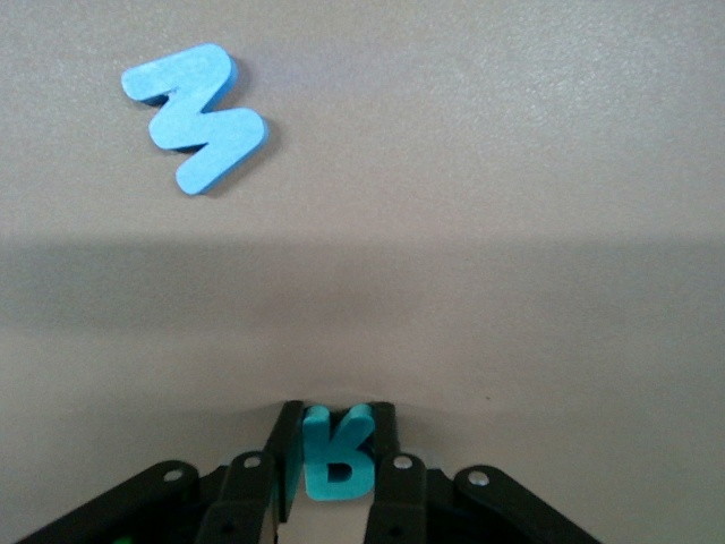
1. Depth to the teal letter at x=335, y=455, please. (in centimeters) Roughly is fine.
15
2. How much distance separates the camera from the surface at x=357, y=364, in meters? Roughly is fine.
0.15
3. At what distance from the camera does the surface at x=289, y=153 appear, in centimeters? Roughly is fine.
14
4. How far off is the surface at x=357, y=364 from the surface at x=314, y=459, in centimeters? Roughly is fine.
4
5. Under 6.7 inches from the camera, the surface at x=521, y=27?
yes
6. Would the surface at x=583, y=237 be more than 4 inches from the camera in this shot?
yes
